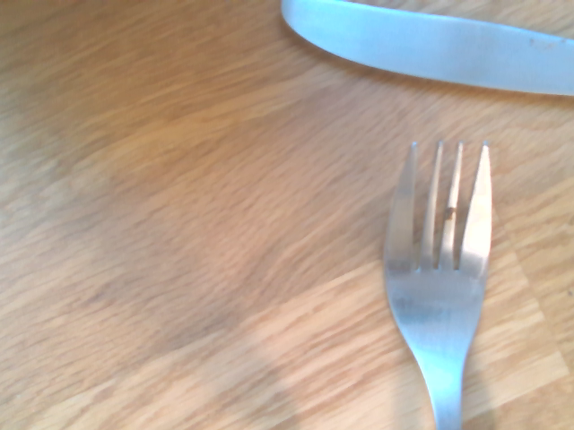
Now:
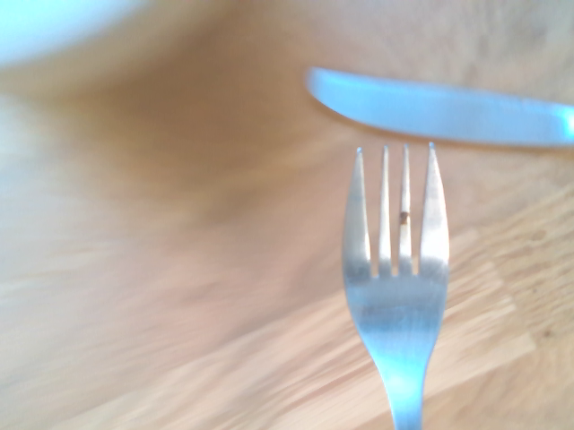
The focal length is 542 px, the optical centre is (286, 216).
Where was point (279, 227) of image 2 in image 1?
[223, 202]
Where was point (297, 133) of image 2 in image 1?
[250, 67]
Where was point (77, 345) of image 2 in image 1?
out of view
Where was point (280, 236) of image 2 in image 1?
[224, 213]
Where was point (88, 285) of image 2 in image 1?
out of view
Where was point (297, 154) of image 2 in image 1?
[250, 98]
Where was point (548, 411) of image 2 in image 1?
out of view
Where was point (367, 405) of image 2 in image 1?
out of view
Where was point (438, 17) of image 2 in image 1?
out of view
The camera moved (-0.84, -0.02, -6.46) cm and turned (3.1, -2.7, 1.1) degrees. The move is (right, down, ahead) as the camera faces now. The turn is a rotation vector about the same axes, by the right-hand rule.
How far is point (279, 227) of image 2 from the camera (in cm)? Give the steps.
In image 1: (223, 202)
Lens distortion: small
With the camera's turn undone = (223, 202) rotated by (-3.1, 2.7, -1.1) degrees = (249, 232)
Shift in x = 249 − 279 = -30 px
Pixels from centre = 249 − 286 = -37 px
Depth = (focal length × move right − pixels from centre × move ahead) ÷ shift = (542 × (-0.84) − (-37) × (-6.46)) ÷ (-30) = (-455.28 − 239.02) ÷ (-30) = -694.3 ÷ (-30) = 23.1 cm
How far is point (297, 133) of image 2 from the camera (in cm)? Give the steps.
In image 1: (250, 67)
Lens distortion: small
With the camera's turn undone = (250, 67) rotated by (-3.1, 2.7, -1.1) degrees = (273, 99)
Shift in y = 99 − 133 = -34 px
Pixels from centre = 99 − 216 = -117 px
Depth = (focal length × move down − pixels from centre × move ahead) ÷ shift = (542 × (-0.02) − (-117) × (-6.46)) ÷ (-34) = (-10.84 − 755.82) ÷ (-34) = -766.66 ÷ (-34) = 22.5 cm
